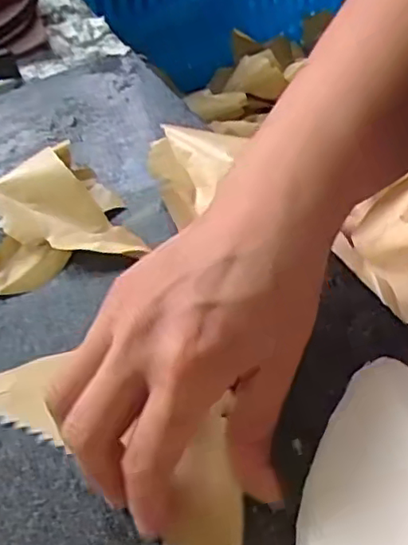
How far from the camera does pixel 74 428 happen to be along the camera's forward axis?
9.06 inches

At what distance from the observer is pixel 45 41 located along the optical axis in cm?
48.6

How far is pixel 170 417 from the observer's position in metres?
0.218

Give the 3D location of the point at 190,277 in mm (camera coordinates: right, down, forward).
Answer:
(-5, 3, 237)

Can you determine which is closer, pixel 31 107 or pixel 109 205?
pixel 109 205

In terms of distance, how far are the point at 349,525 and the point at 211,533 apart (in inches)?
2.40

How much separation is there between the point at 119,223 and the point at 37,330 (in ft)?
0.251

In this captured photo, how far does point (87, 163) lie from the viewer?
387mm

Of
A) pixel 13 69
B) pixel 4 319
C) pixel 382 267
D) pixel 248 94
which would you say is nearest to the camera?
pixel 4 319

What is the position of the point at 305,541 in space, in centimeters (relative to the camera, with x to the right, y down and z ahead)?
(4.1, 11.0, 23.0)

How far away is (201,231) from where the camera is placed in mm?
255

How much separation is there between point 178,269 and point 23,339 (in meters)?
0.117

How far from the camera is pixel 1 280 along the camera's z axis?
0.340m

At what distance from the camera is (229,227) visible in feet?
0.819

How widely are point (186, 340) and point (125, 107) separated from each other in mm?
235

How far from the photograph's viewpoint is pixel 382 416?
261mm

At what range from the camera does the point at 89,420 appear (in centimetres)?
22.9

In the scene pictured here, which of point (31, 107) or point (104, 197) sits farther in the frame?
point (31, 107)

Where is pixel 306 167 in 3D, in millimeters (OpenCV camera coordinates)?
(43, -43, 261)

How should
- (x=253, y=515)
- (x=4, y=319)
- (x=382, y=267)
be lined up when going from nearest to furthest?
(x=253, y=515)
(x=4, y=319)
(x=382, y=267)

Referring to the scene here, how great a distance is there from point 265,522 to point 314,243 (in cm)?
12.3

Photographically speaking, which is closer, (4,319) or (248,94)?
(4,319)
